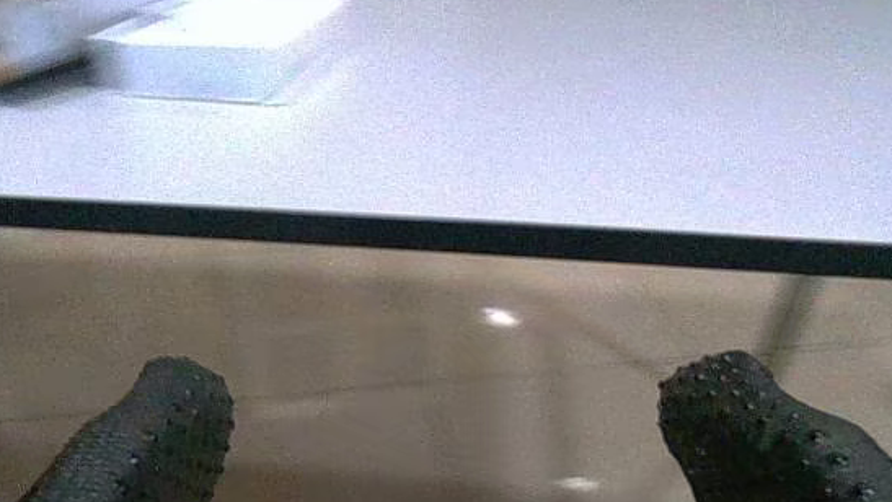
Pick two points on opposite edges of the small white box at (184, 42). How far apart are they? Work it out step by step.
Actual size ≈ 14.6 cm
Endpoints: (93, 37), (329, 50)
Size in pixels = √((329 - 93)² + (50 - 37)²) = 236 px
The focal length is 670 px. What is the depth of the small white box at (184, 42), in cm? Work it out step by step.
Distance from the camera = focal length · actual size / size in pixels = 670 · 14.6 / 236 = 41.4 cm
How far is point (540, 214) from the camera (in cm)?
27.1
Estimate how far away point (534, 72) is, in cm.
43.2
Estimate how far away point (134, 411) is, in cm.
7.9
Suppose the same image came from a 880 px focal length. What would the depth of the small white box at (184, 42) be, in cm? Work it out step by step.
Distance from the camera = focal length · actual size / size in pixels = 880 · 14.6 / 236 = 54.4 cm
